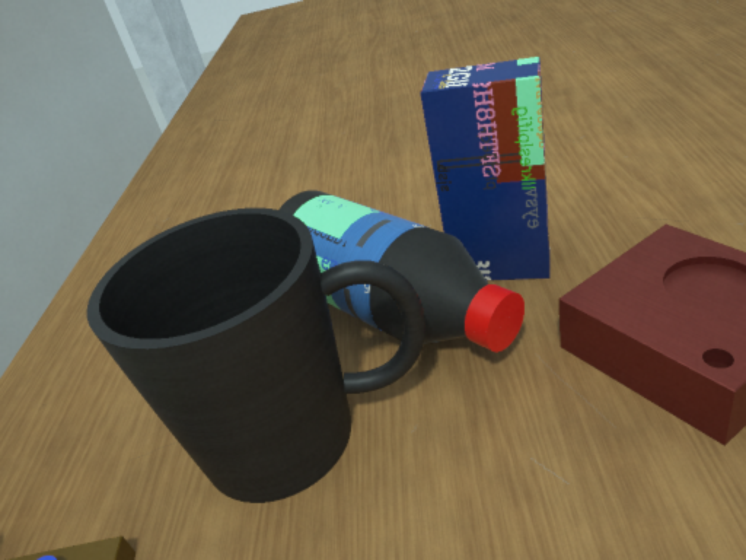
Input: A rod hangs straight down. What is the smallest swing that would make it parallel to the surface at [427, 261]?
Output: 57°
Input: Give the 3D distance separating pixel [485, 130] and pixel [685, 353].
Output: 14.1cm
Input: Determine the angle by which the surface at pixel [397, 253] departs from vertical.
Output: 69°
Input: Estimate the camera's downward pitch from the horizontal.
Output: 35°
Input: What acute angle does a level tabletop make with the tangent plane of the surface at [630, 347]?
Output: 90°
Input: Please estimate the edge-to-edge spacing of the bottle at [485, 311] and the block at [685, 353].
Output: 1.6cm
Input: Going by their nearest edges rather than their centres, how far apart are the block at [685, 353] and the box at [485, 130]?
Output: 4.2cm
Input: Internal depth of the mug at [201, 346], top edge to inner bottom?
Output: 10.2cm
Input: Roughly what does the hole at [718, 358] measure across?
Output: 1.1cm
